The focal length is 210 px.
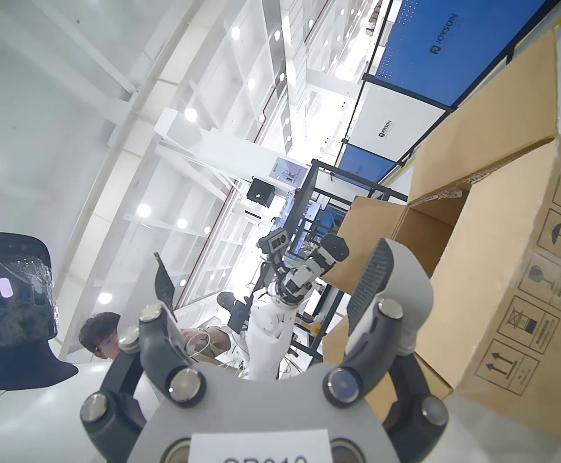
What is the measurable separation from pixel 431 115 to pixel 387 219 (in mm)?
2955

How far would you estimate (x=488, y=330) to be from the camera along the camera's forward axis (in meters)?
0.151

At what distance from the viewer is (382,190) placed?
910 mm

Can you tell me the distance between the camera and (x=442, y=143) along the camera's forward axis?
0.322 meters

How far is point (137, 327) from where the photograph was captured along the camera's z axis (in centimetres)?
7.6

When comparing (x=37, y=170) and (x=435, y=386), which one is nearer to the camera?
(x=435, y=386)

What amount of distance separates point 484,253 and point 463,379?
0.113 m

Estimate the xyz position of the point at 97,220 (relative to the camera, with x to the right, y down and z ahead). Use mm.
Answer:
(-3202, -187, 3821)

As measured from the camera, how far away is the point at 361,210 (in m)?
0.499

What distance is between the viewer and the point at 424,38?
1.733 metres

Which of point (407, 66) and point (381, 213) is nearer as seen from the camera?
point (381, 213)

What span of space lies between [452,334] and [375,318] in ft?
0.610

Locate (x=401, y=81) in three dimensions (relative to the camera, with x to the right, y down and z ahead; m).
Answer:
(1.474, -1.686, 2.229)

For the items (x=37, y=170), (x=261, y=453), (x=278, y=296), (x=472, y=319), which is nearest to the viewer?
(x=261, y=453)

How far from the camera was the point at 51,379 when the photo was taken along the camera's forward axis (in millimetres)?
334

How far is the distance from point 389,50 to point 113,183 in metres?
4.646

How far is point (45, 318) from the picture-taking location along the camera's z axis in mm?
366

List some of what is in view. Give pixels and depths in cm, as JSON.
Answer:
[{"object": "box", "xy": [495, 245], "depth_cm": 17.6}]
